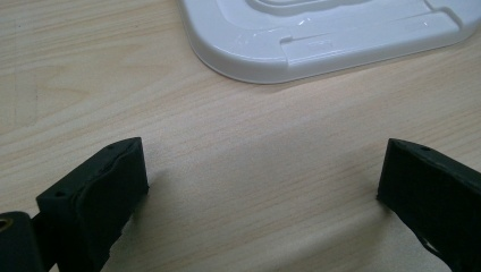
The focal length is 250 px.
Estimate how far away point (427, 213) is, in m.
0.07
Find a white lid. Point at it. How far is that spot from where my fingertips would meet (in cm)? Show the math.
Where the fingertips would meet: pixel (261, 152), depth ≈ 11.4 cm
White lid: pixel (318, 39), depth ≈ 12.0 cm
Ahead = object depth - fingertip depth = 12.0 - 11.4 = 0.6 cm
Right of the fingertips ≈ 2.9 cm
Down from the fingertips ≈ -5.5 cm
Distance = √(ahead² + right² + down²) = √(0.6² + 2.9² + (-5.5)²) = 6.2 cm
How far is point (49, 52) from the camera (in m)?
0.13
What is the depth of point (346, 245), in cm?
8.9
